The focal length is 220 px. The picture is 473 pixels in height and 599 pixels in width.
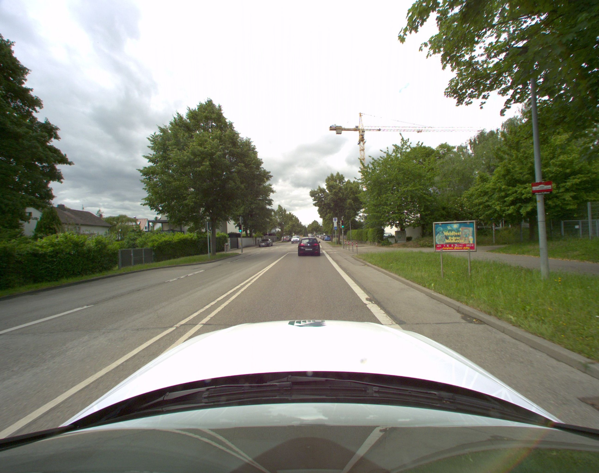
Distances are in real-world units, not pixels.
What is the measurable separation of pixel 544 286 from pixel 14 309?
12.1 meters

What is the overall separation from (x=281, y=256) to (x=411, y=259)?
10.0 meters

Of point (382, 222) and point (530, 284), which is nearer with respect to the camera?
point (530, 284)

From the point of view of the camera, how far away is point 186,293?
21.0 feet

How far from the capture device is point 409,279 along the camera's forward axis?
701 centimetres

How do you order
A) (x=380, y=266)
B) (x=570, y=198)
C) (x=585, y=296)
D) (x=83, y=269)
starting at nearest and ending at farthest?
(x=585, y=296) → (x=380, y=266) → (x=570, y=198) → (x=83, y=269)

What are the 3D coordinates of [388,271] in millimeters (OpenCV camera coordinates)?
(3216, 1372, 8465)

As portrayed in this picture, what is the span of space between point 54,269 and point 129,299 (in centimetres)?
1250

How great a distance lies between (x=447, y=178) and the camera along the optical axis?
2477 centimetres

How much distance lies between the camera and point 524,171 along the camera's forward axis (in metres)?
14.6

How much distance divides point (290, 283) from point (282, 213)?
55.6 metres

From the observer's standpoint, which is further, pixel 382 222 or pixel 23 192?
pixel 382 222

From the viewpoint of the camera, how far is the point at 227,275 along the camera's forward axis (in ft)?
30.7

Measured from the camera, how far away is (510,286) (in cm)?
481

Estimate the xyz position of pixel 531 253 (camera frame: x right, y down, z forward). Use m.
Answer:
(13.51, 1.04, 13.28)

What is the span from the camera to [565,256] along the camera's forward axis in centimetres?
1153

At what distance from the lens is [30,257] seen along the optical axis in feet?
41.4

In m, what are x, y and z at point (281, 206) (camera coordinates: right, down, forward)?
(-6.25, -7.95, 63.02)

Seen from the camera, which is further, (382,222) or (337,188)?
(337,188)

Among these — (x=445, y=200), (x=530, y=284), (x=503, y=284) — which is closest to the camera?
(x=530, y=284)

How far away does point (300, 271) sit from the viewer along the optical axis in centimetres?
962

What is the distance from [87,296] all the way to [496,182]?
855 inches

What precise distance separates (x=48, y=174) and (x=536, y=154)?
1937cm
